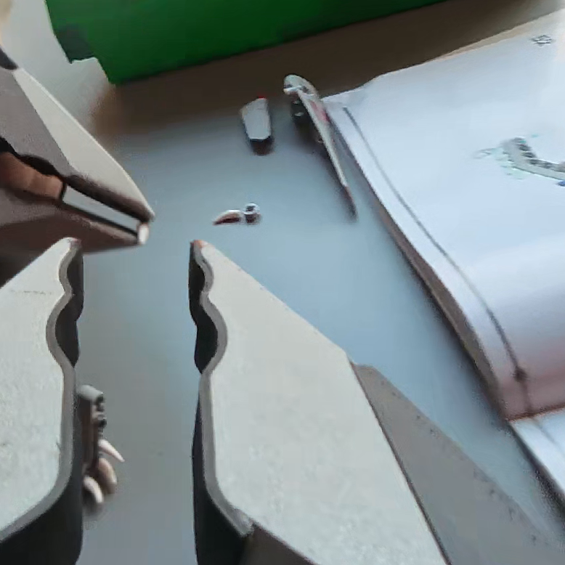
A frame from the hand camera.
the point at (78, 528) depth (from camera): 70 millimetres.
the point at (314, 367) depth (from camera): 98 millimetres.
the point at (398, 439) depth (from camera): 87 millimetres.
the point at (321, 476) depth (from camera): 78 millimetres.
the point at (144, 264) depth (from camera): 271 millimetres.
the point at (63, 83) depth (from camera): 429 millimetres.
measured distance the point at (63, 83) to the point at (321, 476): 432 millimetres.
